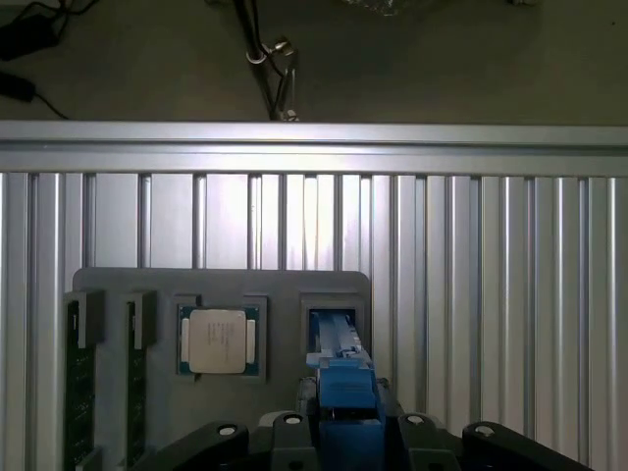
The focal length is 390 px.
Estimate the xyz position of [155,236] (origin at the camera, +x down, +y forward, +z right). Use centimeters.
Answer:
(-0.2, 27.3, -11.2)

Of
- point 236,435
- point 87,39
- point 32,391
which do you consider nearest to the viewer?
point 236,435

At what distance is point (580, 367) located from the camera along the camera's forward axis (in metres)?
0.28

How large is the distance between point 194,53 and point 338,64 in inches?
16.62

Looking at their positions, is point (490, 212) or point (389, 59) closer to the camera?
point (490, 212)

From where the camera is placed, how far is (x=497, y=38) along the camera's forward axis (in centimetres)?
115.0

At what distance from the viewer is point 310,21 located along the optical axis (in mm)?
1136

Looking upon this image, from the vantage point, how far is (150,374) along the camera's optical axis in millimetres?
262

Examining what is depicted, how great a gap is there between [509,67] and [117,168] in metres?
1.23

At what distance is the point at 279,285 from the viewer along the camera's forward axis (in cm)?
26.6

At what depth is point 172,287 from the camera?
26.4 centimetres

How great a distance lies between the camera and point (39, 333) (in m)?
0.27

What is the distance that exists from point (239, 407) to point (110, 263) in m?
0.14

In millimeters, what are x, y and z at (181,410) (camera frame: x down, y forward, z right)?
(117, 263, -91)

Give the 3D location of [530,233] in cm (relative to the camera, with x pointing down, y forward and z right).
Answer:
(-0.5, 28.0, 15.9)

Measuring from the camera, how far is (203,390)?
0.26 metres

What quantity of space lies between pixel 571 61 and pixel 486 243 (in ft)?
4.01

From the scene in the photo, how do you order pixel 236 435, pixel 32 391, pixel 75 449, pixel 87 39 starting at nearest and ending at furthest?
1. pixel 236 435
2. pixel 75 449
3. pixel 32 391
4. pixel 87 39

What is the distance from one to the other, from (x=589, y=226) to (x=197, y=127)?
0.965 ft

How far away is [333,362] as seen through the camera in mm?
121

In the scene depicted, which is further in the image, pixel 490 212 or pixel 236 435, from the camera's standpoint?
pixel 490 212

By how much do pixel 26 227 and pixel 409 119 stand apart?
41.25 inches

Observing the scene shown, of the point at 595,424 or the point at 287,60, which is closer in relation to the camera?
the point at 595,424
